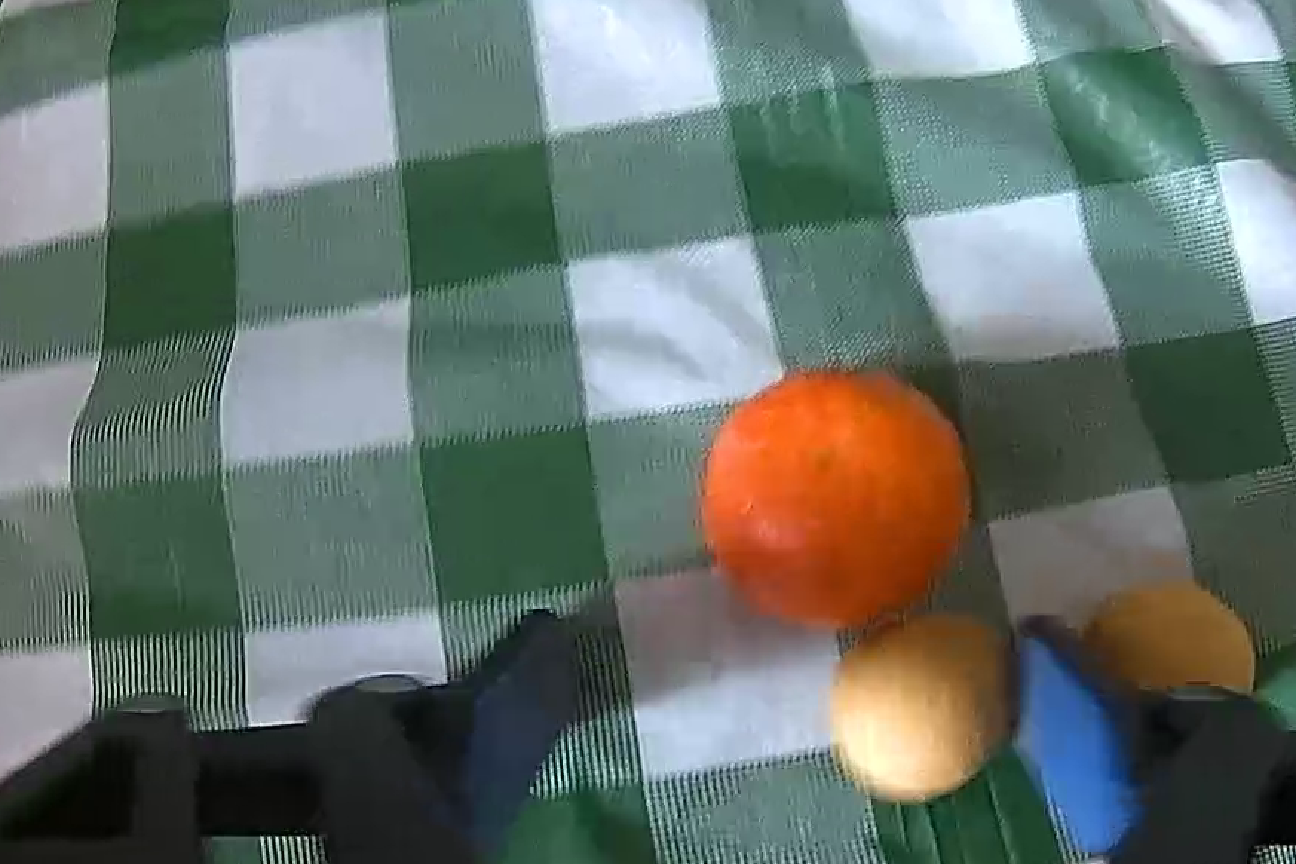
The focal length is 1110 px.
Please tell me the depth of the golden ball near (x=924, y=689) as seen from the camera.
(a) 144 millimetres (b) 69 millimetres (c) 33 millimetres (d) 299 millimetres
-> a
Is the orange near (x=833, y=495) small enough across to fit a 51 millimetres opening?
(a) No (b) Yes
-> b
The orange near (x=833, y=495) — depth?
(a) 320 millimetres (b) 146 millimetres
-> b
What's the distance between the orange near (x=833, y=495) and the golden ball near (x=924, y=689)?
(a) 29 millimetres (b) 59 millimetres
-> a
